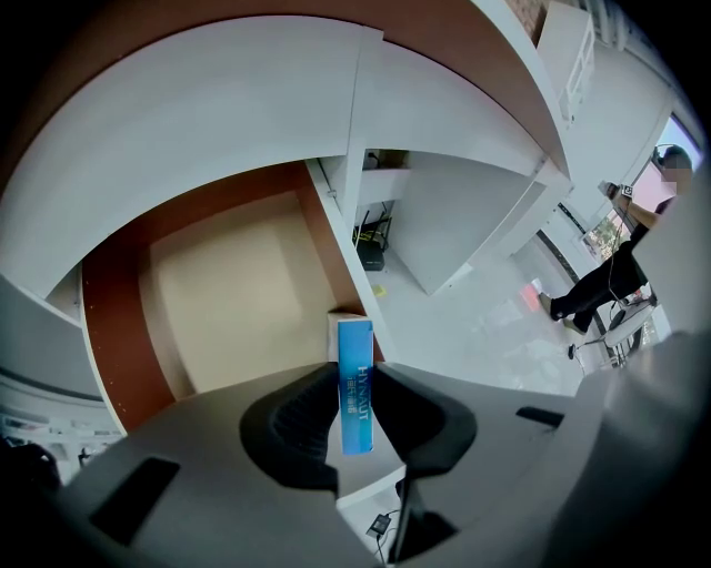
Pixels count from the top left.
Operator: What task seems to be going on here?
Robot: The gripper seems to be putting an item into a drawer or taking it out.
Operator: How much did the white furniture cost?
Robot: The photo can't show what the furniture cost.
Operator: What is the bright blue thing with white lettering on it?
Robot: It looks like a slim blue box or packet.
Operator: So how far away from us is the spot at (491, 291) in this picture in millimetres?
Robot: I'd estimate 1032 millimeters.
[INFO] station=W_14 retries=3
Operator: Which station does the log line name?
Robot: The log line names station W_14.
